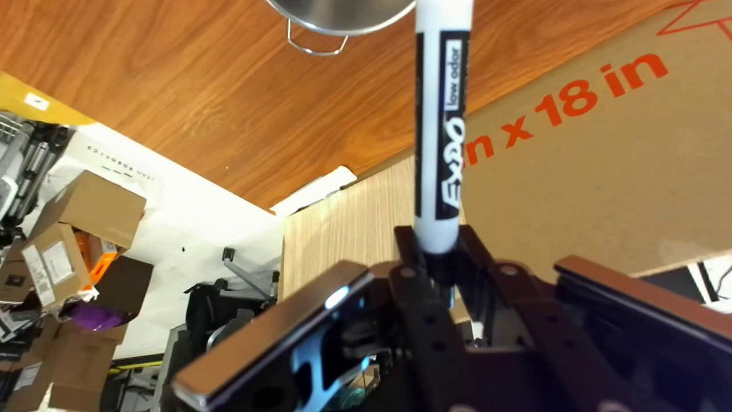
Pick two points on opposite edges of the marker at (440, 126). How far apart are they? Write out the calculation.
Actual size: about 1.6 cm
Opposite edges: (415, 126), (465, 127)
Size in the image = sqrt((465 - 415)^2 + (127 - 126)^2) = 50 px
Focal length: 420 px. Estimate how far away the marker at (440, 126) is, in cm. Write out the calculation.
Depth = focal length * actual size / size in the image = 420 * 1.6 / 50 = 13.4 cm
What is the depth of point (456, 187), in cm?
14.4
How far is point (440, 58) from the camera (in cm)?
12.6
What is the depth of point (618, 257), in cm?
26.4
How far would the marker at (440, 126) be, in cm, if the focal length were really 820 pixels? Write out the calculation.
Depth = focal length * actual size / size in the image = 820 * 1.6 / 50 = 26.2 cm
